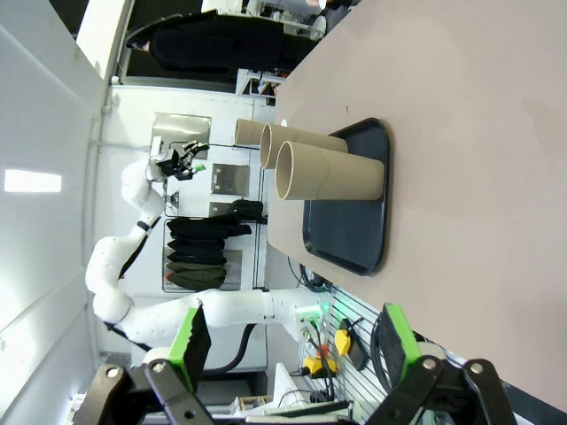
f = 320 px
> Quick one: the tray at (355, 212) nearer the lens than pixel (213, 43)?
Yes.
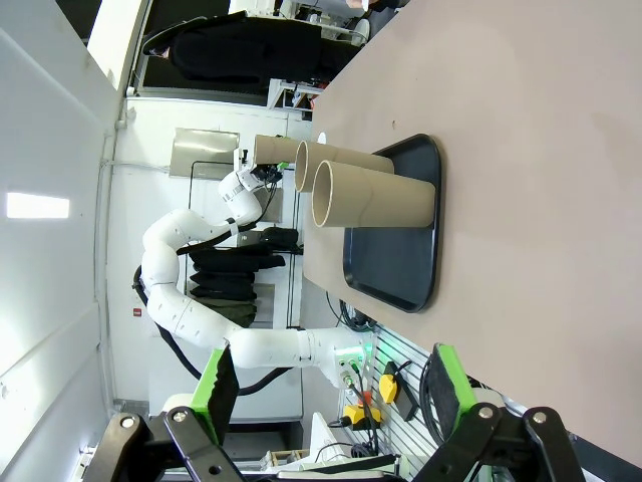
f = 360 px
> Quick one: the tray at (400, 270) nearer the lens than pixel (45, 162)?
Yes.
